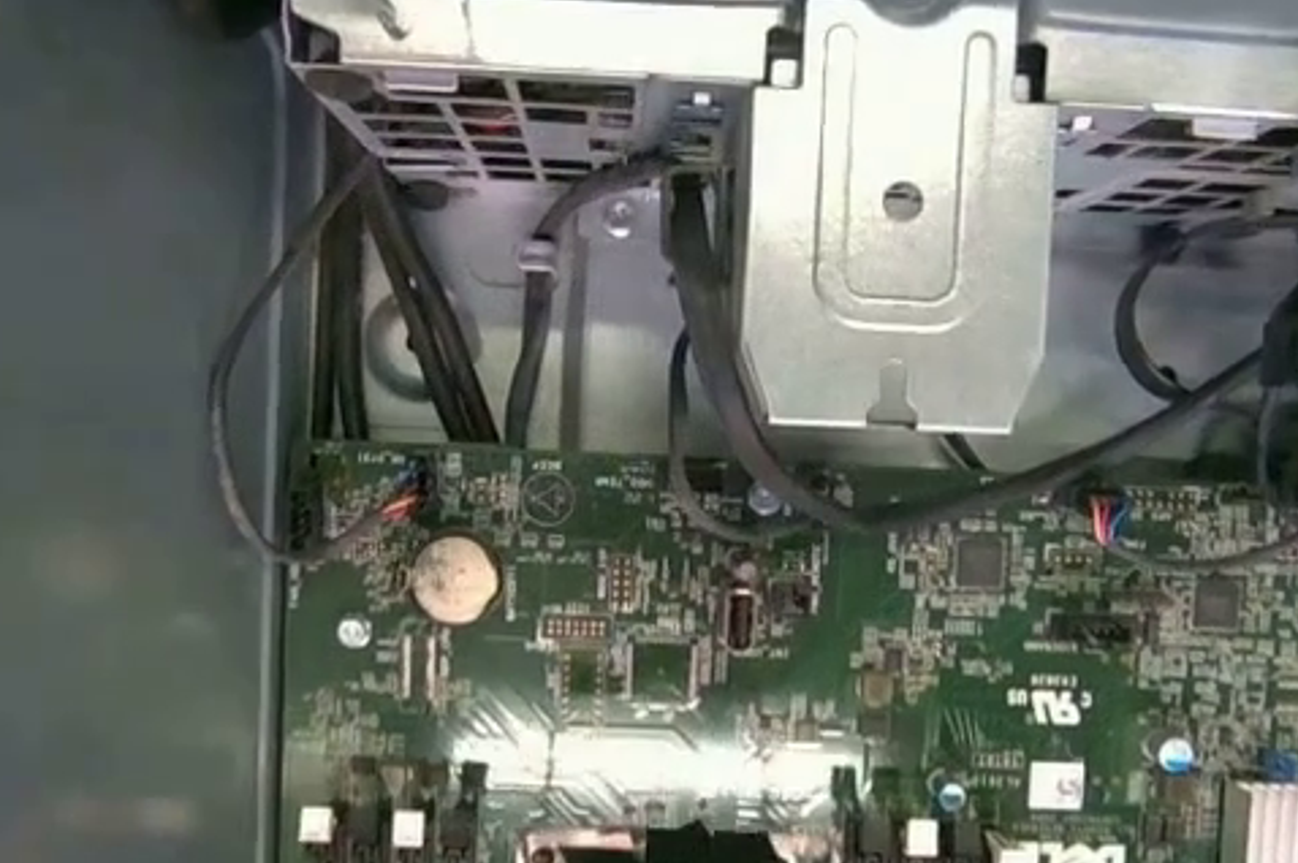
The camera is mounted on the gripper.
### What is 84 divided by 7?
84 divided by 7 is 12.

### Depth to the round coin battery @ (457, 579), please. A rough figure will do.
around 25 centimetres

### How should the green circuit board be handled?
By its edges, avoiding static.

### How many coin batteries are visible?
There is one coin battery.

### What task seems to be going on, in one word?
Disassembly

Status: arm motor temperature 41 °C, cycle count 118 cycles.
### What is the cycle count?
The cycle count is 118 cycles.

### Before I do anything, I need to know how wide the round coin battery @ (457, 579) is. A rough figure will do.
around 2 centimetres

